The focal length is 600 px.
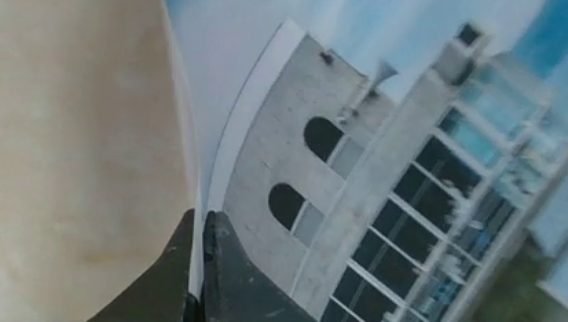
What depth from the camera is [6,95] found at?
10.23 inches

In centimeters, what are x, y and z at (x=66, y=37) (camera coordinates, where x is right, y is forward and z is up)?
(-10.0, 26.1, 5.7)

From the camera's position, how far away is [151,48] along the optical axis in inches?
10.62

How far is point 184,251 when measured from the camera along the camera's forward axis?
0.114 meters

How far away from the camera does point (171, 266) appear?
10.5 cm

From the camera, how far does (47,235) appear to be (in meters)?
0.271

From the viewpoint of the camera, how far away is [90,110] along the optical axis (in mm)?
267

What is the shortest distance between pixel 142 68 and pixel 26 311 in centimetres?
13.0

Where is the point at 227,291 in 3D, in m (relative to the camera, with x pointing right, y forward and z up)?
(-0.009, 0.094, -0.021)

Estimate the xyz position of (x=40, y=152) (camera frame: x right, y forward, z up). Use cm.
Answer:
(-11.4, 26.6, 0.4)

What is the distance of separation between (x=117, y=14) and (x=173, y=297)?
0.203 metres

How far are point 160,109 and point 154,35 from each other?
3.4 cm

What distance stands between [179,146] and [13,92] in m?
0.081

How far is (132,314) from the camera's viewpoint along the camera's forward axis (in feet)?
0.274

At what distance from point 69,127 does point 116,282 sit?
3.06 inches

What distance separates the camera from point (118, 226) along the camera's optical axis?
10.89 inches

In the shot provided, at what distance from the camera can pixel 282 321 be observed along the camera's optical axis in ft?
0.275
